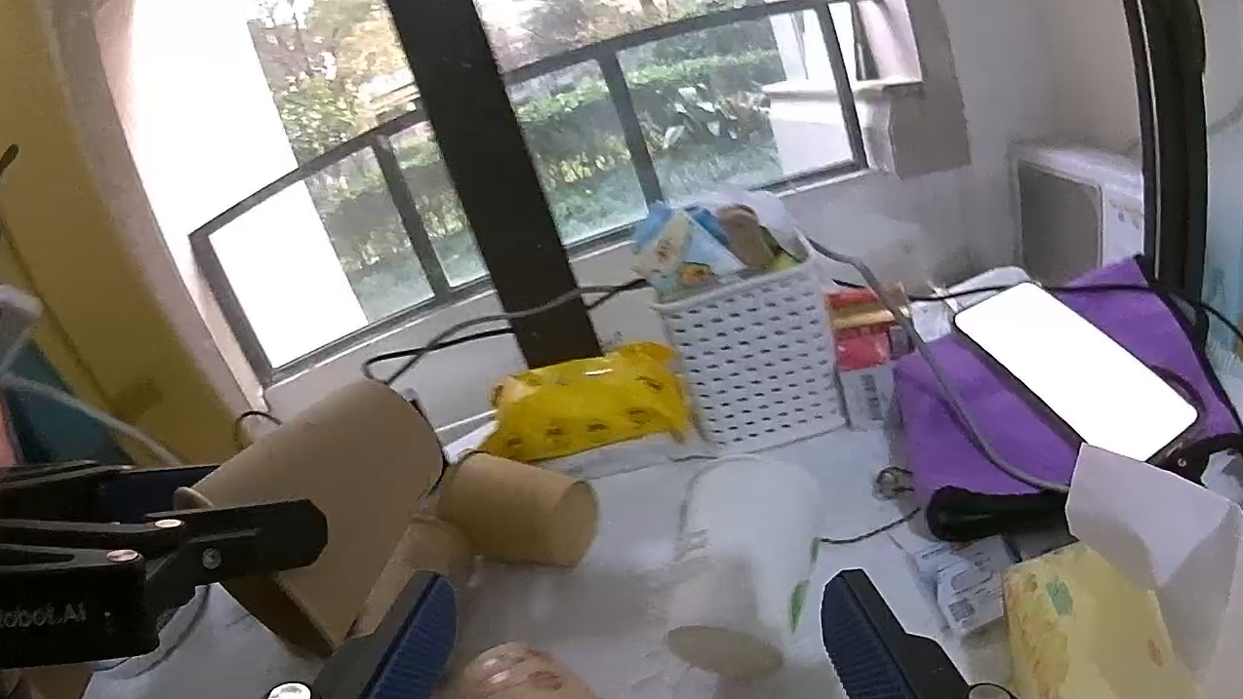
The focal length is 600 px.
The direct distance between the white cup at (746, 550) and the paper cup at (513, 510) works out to 14.6 cm.
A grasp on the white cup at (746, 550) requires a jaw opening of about 5.5 cm.
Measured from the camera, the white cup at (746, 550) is 23.1 cm away.
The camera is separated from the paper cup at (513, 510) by 32.4 cm.
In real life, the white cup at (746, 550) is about 9.4 cm long.
